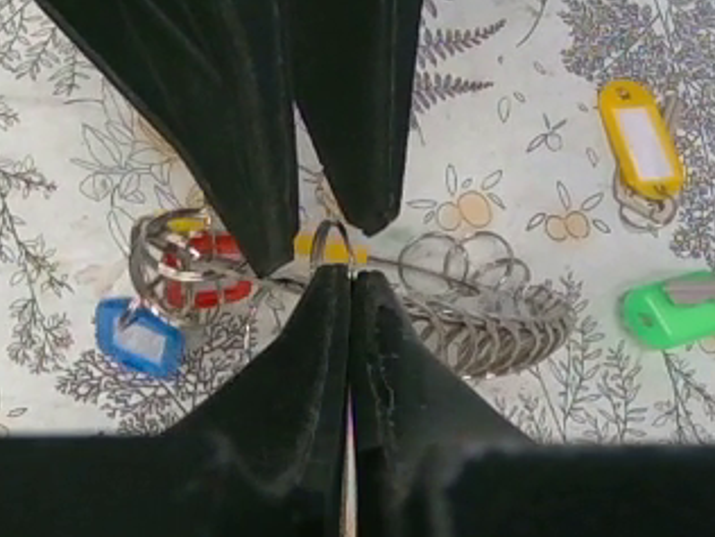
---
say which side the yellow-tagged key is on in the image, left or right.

right

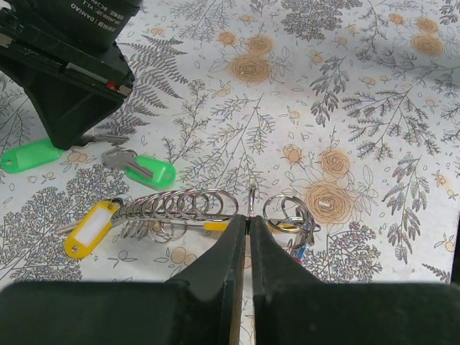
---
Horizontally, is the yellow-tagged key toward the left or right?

left

